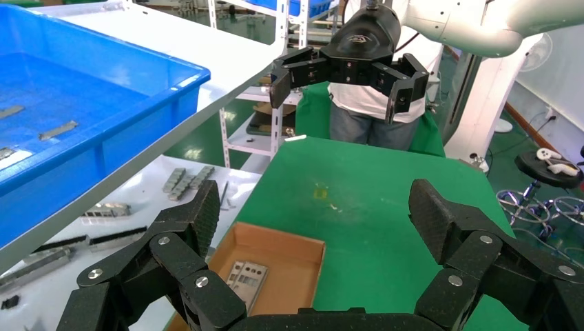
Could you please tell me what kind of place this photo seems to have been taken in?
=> A workshop or robotics lab
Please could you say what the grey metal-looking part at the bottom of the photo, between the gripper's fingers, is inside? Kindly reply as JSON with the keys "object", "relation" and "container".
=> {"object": "grey metal-looking part", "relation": "in", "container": "open cardboard box"}
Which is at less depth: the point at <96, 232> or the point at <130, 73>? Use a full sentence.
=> Looking at the point at <96, 232> and the point at <130, 73>, what sits nearer the lens is the point at <130, 73>.
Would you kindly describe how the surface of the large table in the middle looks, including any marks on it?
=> Plain green with a small yellowish mark
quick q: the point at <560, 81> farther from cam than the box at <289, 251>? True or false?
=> True
